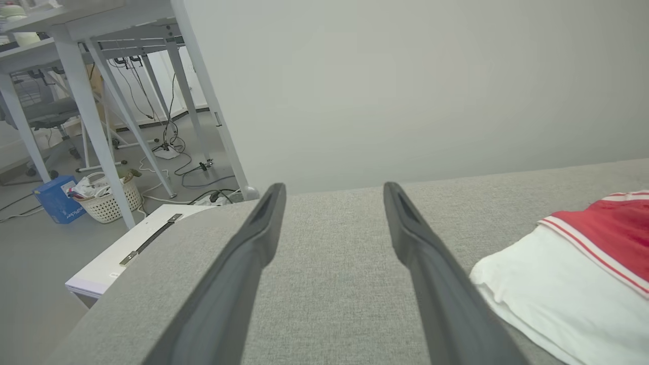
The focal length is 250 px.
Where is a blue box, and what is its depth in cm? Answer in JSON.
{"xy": [64, 209], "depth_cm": 110.8}
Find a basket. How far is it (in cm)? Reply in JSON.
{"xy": [102, 208], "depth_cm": 104.7}
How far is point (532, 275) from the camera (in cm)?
20.0
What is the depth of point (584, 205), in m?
0.263
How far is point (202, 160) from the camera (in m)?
1.583
